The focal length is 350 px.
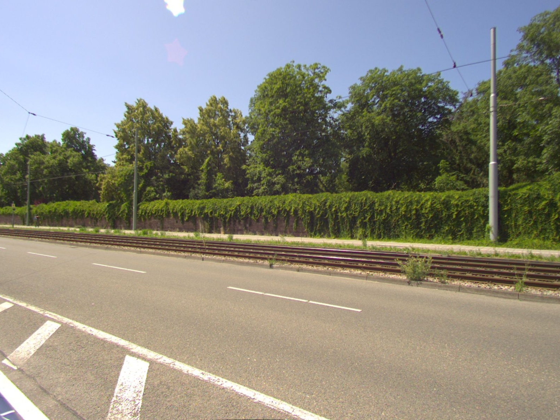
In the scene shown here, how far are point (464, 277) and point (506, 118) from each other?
1884 centimetres

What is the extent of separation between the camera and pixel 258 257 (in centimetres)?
1289

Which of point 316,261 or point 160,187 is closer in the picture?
point 316,261

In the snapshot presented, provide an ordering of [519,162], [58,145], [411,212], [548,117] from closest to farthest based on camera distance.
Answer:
[411,212] → [548,117] → [519,162] → [58,145]

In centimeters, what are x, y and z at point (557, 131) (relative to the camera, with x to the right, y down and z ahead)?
(1452, -402, 1938)

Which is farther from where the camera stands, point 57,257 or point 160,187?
point 160,187

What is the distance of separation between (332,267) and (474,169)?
36.8m

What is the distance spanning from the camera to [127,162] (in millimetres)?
39693

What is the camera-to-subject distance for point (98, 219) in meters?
41.0

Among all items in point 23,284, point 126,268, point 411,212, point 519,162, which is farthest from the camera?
point 519,162

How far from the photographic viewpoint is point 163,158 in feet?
140

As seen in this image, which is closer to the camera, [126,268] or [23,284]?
[23,284]

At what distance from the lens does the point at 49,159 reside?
55.8 metres

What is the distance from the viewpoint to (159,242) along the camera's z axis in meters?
21.4

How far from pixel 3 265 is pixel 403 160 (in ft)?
89.8

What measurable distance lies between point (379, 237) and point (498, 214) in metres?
6.00

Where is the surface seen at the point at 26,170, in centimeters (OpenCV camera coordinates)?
(-4825, -728, 6324)

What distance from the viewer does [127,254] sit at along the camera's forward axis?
46.4 ft

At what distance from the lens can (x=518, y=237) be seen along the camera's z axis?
1726 cm

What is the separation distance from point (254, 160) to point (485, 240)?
23.3 m

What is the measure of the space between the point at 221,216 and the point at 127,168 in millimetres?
16047

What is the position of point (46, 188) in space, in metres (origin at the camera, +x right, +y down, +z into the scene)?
(-37.60, -3.28, 53.69)

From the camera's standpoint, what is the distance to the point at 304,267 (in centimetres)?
1048
